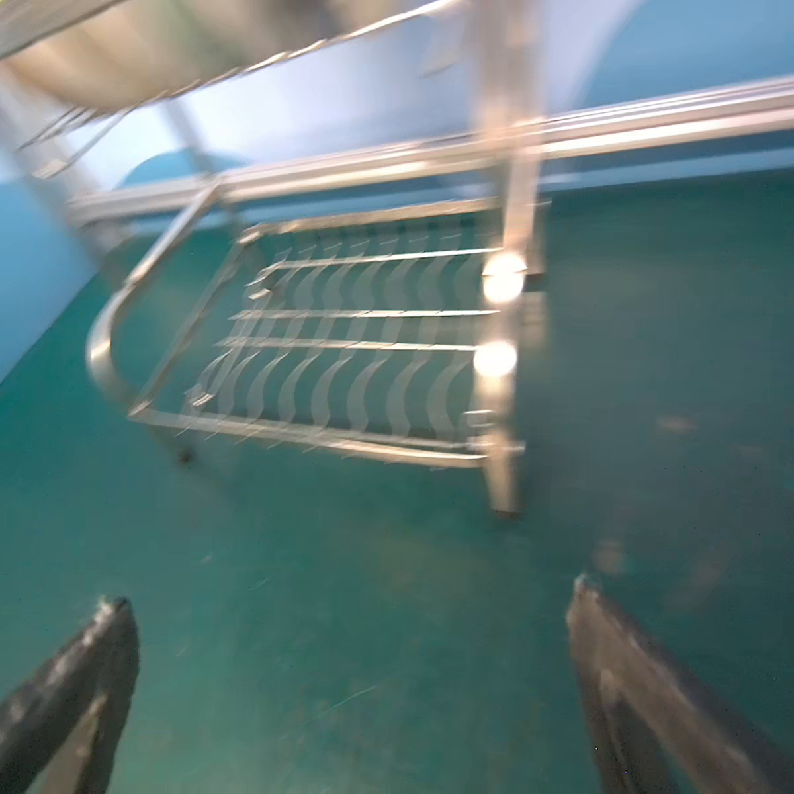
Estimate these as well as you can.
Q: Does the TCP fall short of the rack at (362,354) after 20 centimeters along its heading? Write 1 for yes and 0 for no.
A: 1
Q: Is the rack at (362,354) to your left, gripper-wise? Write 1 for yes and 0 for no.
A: 0
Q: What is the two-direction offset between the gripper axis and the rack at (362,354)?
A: 2.1 centimeters right / 10.1 centimeters down
